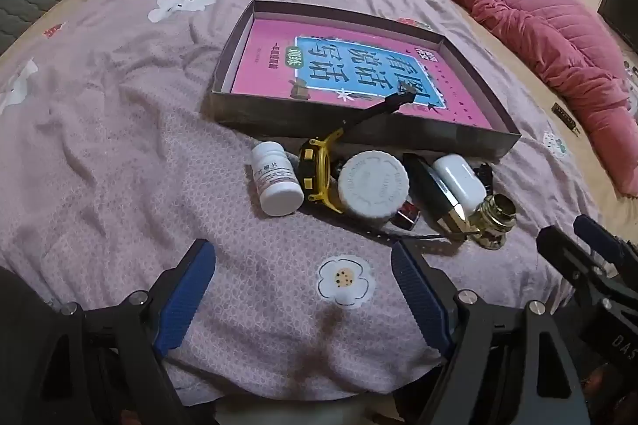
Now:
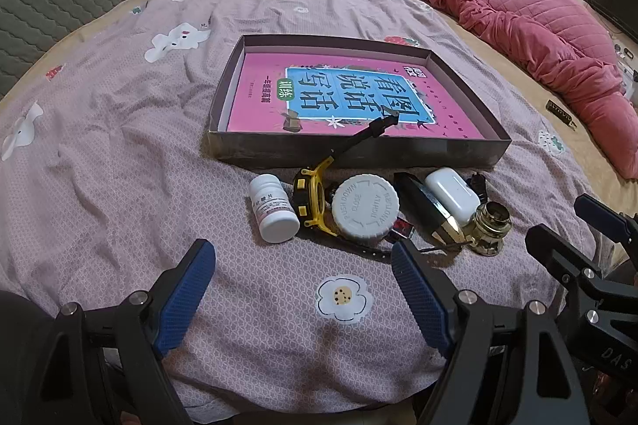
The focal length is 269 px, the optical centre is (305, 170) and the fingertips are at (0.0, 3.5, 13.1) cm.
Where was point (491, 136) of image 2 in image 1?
[500, 128]
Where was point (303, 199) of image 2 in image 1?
[309, 171]
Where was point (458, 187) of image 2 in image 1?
[466, 175]
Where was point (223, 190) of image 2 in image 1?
[223, 156]
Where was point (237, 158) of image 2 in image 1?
[240, 122]
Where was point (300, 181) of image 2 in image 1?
[308, 151]
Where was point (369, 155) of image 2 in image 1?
[378, 132]
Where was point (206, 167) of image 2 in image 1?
[206, 131]
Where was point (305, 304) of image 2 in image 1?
[304, 285]
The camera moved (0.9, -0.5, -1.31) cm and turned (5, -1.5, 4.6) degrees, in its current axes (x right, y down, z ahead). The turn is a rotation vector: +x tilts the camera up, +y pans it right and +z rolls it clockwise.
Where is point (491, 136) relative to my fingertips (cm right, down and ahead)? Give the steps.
Match in image 1: (500, 128)
Lens distortion: too large to triangulate
Depth by eye ≈ 25.9 cm
Right of the camera ≈ 21.9 cm
Down from the camera ≈ -4.0 cm
From the fingertips = (right, down, depth) − fingertips = (21.9, -4.0, 25.9) − (0.0, 3.5, 13.1) = (21.9, -7.5, 12.8) cm
Between the fingers? no
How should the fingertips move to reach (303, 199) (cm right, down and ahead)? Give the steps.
Match in image 1: (309, 171)
Lens distortion: small
Without the rotation = (309, 171) rotated by (-5, 1.5, -4.6) degrees = (317, 194)
Parallax in x = 317 − 303 = 14 px
Pixels from centre = 317 − 305 = 12 px
Depth = (focal length × move right − pixels from centre × move ahead) ÷ parallax = (269 × 0.9 − 12 × (-1.31)) ÷ 14 = (242.1 − (-15.72)) ÷ 14 = 257.82 ÷ 14 = 18.4 cm
Right of the camera = (x − centre x) × depth ÷ focal length = (303 − 305) × 18.4 ÷ 269 = -0.1 cm
Down from the camera = (y − centre y) × depth ÷ focal length = (199 − 170) × 18.4 ÷ 269 = 2.0 cm
From the fingertips = (right, down, depth) − fingertips = (-0.1, 2.0, 18.4) − (0.0, 3.5, 13.1) = (-0.1, -1.5, 5.3) cm
Between the fingers? no
